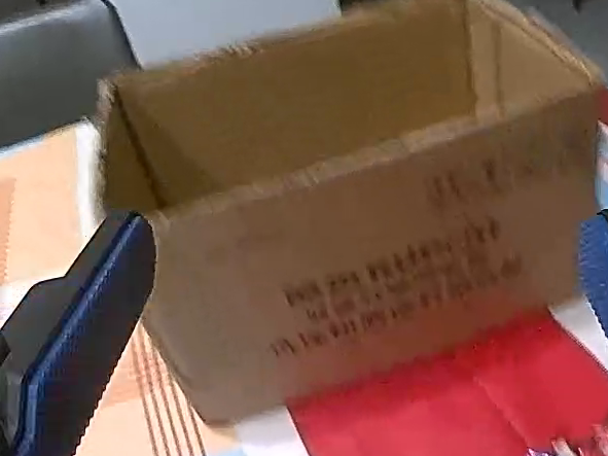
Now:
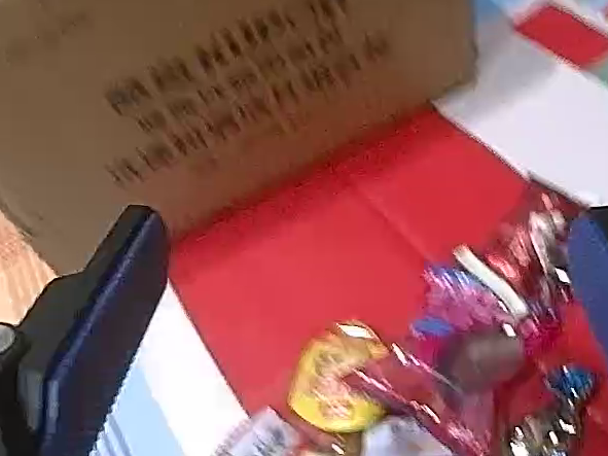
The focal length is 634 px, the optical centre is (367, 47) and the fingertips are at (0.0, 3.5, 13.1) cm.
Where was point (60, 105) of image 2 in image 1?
[243, 296]
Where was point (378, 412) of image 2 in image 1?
out of view
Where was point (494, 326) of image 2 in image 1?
out of view
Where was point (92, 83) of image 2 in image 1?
[275, 282]
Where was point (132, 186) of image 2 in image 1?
[286, 358]
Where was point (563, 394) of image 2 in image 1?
out of view
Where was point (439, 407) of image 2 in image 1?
out of view
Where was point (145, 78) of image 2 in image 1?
[321, 282]
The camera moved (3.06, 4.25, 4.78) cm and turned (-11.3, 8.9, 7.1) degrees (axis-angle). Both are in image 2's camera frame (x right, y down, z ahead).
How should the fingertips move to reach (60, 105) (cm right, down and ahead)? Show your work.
In image 1: (243, 296)
Lens distortion: too large to triangulate
Estimated depth ≈ 21.5 cm
Right of the camera ≈ -11.4 cm
Down from the camera ≈ 2.2 cm
Offset = (right, down, depth) − fingertips = (-11.4, 2.2, 21.5) − (0.0, 3.5, 13.1) = (-11.4, -1.3, 8.4) cm
Is that point where the fingertips would close? no
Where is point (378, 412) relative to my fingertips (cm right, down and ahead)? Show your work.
In image 1: out of view, so can't triangulate
Estimated depth ≈ 19.2 cm
Right of the camera ≈ 0.4 cm
Down from the camera ≈ 12.5 cm
Offset = (right, down, depth) − fingertips = (0.4, 12.5, 19.2) − (0.0, 3.5, 13.1) = (0.4, 9.0, 6.1) cm
Is that point where the fingertips would close? no
